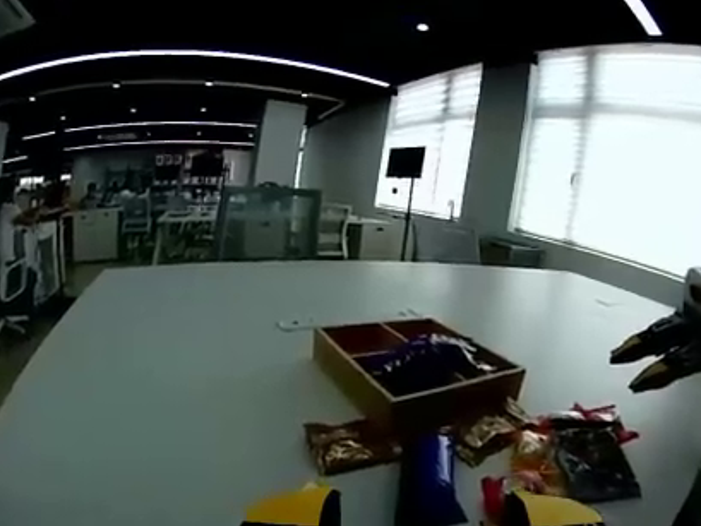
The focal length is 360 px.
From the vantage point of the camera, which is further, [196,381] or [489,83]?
[489,83]

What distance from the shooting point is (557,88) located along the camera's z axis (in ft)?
8.178

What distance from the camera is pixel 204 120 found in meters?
5.630

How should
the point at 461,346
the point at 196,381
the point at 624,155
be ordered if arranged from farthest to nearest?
the point at 624,155
the point at 461,346
the point at 196,381

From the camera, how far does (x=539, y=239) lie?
104.27 inches

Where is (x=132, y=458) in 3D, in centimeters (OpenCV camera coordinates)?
(-20.8, 15.9, 24.7)

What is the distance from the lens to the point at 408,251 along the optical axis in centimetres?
372.2

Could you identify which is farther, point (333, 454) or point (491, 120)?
point (491, 120)

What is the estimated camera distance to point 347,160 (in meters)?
5.512

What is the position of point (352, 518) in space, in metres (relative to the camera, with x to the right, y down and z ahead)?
(-0.006, 0.184, 0.216)

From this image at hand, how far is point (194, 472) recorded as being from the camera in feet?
0.814

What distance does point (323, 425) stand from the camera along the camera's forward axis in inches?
12.47

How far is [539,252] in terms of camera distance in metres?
2.584

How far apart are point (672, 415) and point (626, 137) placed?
2.509m

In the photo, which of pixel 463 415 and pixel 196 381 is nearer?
pixel 463 415

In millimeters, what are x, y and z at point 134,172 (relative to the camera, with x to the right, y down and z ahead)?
(-3746, -1689, 5263)

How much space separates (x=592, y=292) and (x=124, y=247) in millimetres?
5439

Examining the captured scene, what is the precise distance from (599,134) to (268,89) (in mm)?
4557

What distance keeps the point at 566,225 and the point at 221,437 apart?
9.360 feet

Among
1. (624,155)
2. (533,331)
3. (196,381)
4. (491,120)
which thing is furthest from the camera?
(491,120)

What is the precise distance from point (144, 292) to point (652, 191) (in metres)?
2.776

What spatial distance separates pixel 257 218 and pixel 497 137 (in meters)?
2.542

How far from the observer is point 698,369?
24.2 cm
